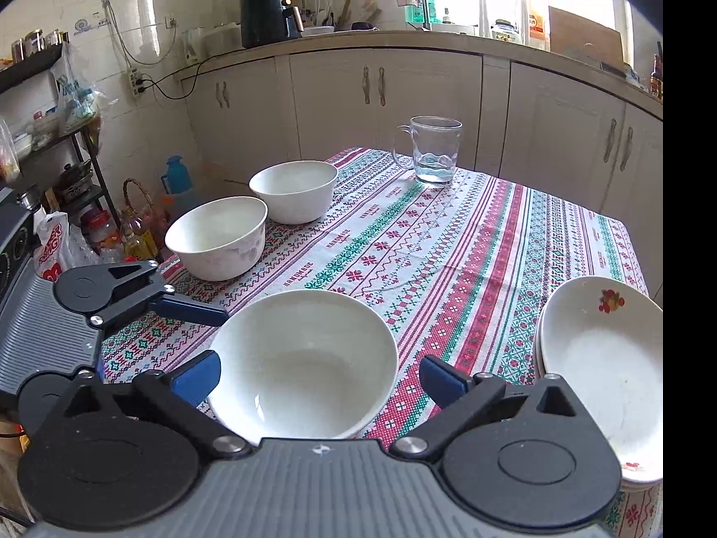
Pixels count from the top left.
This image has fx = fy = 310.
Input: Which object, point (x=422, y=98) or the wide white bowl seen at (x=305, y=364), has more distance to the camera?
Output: point (x=422, y=98)
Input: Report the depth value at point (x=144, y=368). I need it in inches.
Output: 9.0 in
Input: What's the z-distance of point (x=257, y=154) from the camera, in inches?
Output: 57.1 in
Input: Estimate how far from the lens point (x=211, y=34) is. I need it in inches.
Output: 45.0 in
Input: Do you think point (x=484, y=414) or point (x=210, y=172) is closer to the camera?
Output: point (x=484, y=414)
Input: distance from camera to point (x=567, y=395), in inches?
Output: 2.7 in
